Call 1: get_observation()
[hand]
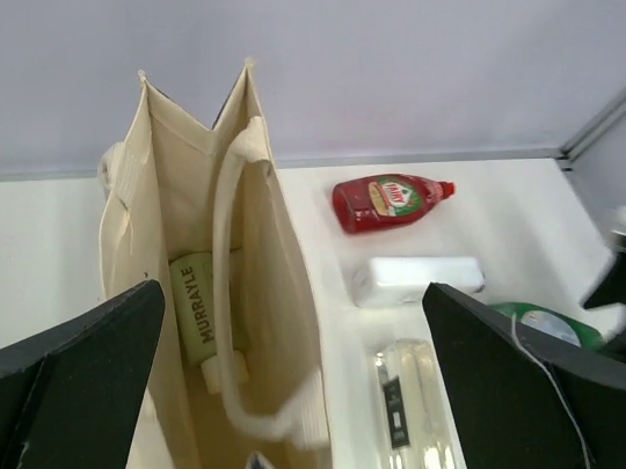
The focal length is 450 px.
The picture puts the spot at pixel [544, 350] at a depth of 91 mm.
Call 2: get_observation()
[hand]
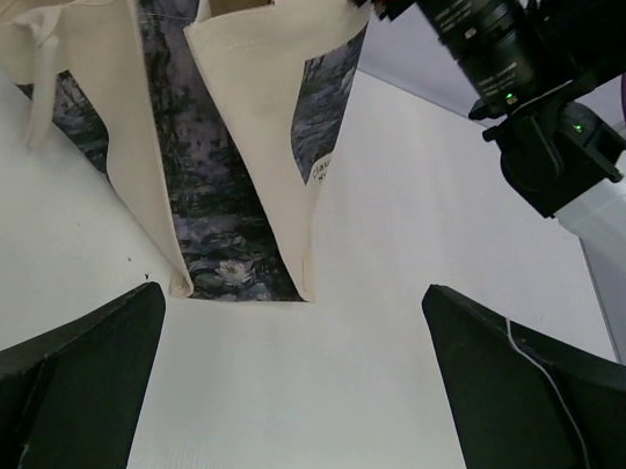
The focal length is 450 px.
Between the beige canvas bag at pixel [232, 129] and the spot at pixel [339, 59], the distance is 102 mm.
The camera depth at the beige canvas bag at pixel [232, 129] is 356 mm.
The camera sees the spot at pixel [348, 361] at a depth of 537 mm.
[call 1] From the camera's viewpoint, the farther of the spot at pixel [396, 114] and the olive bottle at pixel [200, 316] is the spot at pixel [396, 114].
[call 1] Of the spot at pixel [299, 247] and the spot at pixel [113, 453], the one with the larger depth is the spot at pixel [299, 247].
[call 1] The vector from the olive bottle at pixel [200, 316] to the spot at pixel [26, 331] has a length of 201 mm.
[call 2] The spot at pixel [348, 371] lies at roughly 532 mm from the camera.
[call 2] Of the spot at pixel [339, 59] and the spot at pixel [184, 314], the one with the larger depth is the spot at pixel [184, 314].
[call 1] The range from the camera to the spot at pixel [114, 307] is 115 mm.
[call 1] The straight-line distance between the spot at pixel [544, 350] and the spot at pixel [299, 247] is 203 mm.
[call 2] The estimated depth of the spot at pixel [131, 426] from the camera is 119 mm.
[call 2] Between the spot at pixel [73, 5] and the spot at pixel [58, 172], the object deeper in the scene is the spot at pixel [58, 172].
